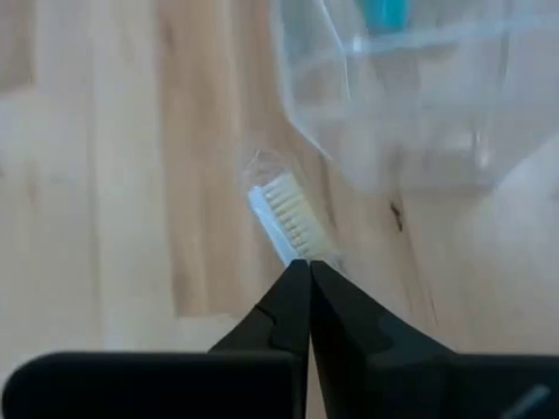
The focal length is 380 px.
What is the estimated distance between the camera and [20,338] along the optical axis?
204 mm

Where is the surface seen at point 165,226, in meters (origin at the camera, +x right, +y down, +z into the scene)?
(-0.054, 0.008, 0.180)

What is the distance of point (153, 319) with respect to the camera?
0.175 metres

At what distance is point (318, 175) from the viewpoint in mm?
157

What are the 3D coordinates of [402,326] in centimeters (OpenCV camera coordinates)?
(2.2, 2.1, 6.7)

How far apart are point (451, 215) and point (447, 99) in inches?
1.74

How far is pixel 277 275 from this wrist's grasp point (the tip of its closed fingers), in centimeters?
4.9

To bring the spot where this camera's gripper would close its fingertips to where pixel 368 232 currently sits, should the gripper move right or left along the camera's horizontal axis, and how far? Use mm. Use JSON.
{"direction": "right", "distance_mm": 26}

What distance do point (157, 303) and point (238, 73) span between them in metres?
0.114

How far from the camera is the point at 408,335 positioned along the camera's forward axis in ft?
0.210

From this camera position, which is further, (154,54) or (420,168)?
(154,54)

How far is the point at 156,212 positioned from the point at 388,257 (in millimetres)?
110

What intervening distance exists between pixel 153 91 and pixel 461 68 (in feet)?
0.471

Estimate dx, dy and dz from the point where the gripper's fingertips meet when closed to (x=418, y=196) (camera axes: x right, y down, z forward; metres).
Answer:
(0.043, -0.024, 0.032)

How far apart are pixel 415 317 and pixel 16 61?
0.273 metres

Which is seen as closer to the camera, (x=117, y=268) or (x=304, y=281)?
(x=304, y=281)

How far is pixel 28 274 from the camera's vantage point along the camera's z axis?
8.18 inches

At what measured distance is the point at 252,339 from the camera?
6.2cm

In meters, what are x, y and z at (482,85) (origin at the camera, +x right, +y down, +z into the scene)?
(0.074, -0.045, 0.139)

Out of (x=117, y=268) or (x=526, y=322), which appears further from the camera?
(x=117, y=268)

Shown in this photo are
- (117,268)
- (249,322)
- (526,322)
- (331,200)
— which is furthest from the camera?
(117,268)

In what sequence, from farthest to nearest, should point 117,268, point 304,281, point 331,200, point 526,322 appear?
point 117,268 > point 331,200 > point 526,322 > point 304,281

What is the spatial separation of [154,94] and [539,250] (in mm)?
180

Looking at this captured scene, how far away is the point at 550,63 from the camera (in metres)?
0.133

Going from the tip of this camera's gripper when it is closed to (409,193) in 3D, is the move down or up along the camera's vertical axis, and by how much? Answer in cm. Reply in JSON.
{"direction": "up", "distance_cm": 2.5}

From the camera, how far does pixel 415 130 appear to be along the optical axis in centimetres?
14.6

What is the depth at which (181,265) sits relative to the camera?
174 millimetres
